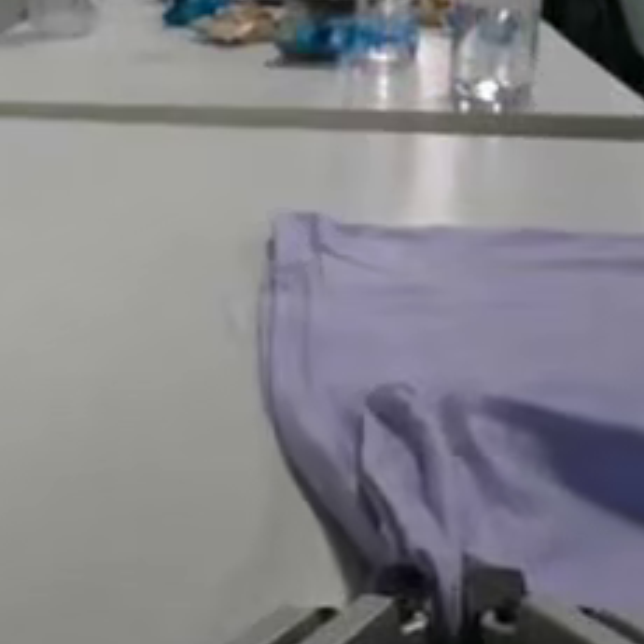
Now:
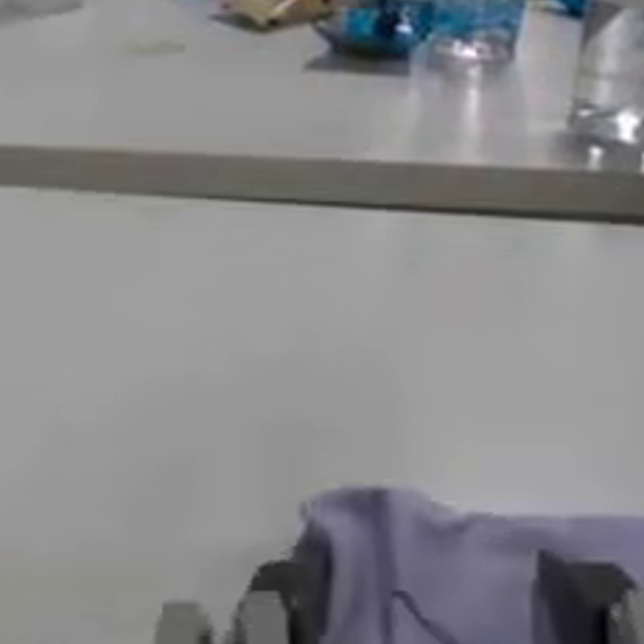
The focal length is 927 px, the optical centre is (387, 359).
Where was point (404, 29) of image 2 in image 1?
[334, 40]
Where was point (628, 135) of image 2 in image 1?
[487, 96]
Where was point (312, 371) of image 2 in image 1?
[278, 194]
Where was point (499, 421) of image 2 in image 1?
[386, 211]
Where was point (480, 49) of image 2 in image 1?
[389, 54]
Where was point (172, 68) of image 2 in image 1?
[167, 67]
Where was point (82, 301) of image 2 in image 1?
[135, 170]
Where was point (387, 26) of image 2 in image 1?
[322, 36]
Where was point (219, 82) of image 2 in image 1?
[202, 74]
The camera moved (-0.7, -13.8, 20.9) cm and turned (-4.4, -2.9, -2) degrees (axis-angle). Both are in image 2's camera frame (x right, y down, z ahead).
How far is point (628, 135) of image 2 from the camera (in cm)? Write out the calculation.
Same point in image 1: (487, 96)
Lens distortion: small
Without the rotation = (487, 96) rotated by (4.4, 2.9, 2) degrees = (549, 20)
Parallax in y = 20 - 135 = -115 px
Pixels from centre = 20 - 359 = -339 px
Depth = (focal length * move down - pixels from centre * move ahead) / parallax = (927 * (-13.8) - (-339) * 20.9) / (-115) = (-12792.6 - (-7085.1)) / (-115) = -5707.5 / (-115) = 49.6 cm
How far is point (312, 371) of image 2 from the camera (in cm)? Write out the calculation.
Same point in image 1: (278, 194)
Lens distortion: small
Without the rotation = (278, 194) rotated by (4.4, 2.9, 2) degrees = (331, 117)
Parallax in y = 117 - 371 = -254 px
Pixels from centre = 117 - 359 = -242 px
Depth = (focal length * move down - pixels from centre * move ahead) / parallax = (927 * (-13.8) - (-242) * 20.9) / (-254) = (-12792.6 - (-5057.8)) / (-254) = -7734.8 / (-254) = 30.5 cm
